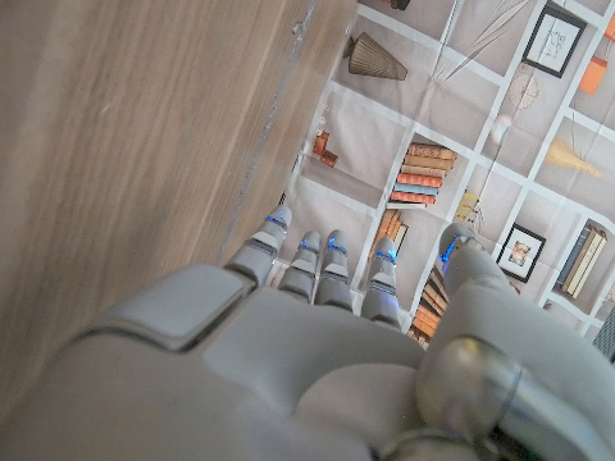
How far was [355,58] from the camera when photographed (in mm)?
592

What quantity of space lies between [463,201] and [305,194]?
0.36m

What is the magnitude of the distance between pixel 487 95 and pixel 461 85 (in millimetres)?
60

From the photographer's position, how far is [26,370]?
16.8 centimetres

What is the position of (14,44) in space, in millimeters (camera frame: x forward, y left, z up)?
(110, 91, 55)

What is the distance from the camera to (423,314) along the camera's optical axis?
657 millimetres

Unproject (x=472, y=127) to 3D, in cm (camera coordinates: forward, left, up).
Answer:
(57.8, -36.1, 20.9)

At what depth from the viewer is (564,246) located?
59.1cm

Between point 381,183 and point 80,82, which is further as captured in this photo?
point 381,183

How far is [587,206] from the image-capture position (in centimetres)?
57.0

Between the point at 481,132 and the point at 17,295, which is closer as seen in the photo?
the point at 17,295

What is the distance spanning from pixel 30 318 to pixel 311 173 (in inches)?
20.52

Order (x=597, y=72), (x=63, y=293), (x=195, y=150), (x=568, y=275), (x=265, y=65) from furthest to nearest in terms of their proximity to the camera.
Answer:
(x=568, y=275), (x=597, y=72), (x=265, y=65), (x=195, y=150), (x=63, y=293)

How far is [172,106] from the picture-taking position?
19.3cm

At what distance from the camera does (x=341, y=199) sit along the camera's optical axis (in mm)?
636

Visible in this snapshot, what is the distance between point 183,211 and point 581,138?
0.79 meters

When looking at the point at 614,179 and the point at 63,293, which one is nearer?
the point at 63,293

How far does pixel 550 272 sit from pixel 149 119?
815 mm

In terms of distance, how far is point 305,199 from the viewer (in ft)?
2.11

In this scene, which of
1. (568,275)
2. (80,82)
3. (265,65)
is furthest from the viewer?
(568,275)

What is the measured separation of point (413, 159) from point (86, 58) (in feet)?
1.90

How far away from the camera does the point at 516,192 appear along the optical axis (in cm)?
58.6

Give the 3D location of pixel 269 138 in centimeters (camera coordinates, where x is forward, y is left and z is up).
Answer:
(39.7, 4.6, 11.2)
